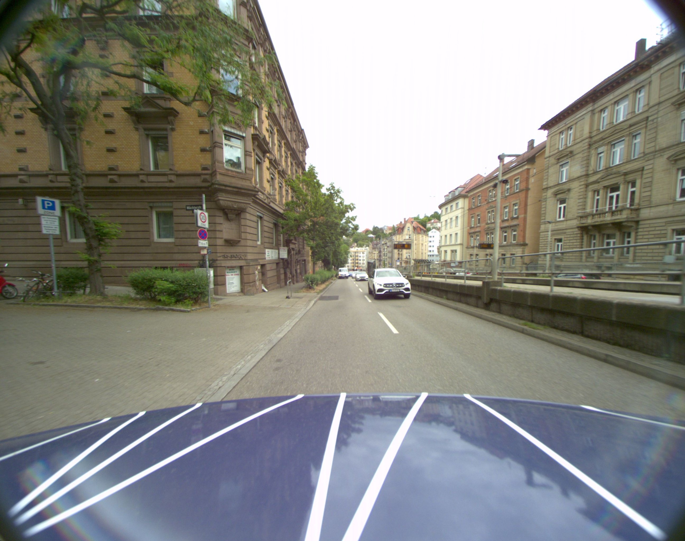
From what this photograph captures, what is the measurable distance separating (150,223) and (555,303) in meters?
16.2

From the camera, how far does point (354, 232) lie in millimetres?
18326

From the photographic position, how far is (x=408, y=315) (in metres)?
8.59

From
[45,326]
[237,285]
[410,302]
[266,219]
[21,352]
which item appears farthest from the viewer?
[266,219]

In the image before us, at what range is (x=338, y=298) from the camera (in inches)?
562

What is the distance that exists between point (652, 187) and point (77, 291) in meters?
35.2

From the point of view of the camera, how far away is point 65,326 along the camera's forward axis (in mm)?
6312

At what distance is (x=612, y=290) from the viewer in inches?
440

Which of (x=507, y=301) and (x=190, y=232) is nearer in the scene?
(x=507, y=301)

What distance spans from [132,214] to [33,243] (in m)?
5.33

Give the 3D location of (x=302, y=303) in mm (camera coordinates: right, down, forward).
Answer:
(-2015, 1471, 11697)

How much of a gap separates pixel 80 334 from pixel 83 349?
4.83 feet

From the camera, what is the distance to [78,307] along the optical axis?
820cm

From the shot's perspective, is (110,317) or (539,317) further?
(110,317)

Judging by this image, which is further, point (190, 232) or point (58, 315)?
point (190, 232)

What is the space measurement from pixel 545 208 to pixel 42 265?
42.3 m

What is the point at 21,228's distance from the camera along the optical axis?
12133 millimetres

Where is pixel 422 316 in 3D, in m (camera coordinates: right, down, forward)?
(2.77, 1.51, 8.42)

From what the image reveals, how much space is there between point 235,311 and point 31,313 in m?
5.81

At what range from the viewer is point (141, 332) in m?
6.11

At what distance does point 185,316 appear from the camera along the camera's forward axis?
26.1 ft

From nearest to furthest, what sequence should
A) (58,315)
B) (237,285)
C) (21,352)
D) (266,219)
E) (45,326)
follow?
1. (21,352)
2. (45,326)
3. (58,315)
4. (237,285)
5. (266,219)

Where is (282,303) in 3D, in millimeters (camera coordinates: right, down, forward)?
(-2895, 1450, 11348)
